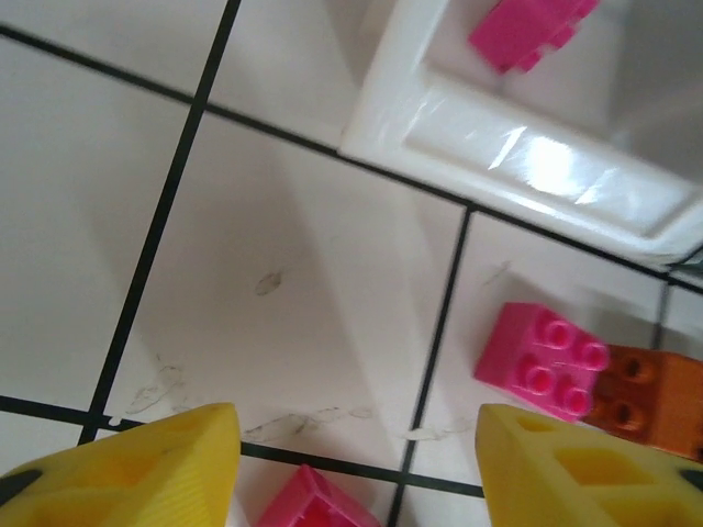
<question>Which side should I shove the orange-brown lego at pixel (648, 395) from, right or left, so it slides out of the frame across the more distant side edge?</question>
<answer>Right</answer>
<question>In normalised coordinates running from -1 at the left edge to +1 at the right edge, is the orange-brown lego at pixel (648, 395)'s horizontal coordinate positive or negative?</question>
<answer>Positive</answer>
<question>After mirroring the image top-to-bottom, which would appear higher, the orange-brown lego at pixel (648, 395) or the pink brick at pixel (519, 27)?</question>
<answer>The orange-brown lego</answer>
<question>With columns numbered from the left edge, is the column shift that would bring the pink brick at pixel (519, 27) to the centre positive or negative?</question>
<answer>Negative</answer>
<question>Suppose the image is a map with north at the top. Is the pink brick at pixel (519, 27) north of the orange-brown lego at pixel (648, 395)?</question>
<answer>Yes</answer>
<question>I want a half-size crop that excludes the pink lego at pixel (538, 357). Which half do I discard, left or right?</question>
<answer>Right</answer>
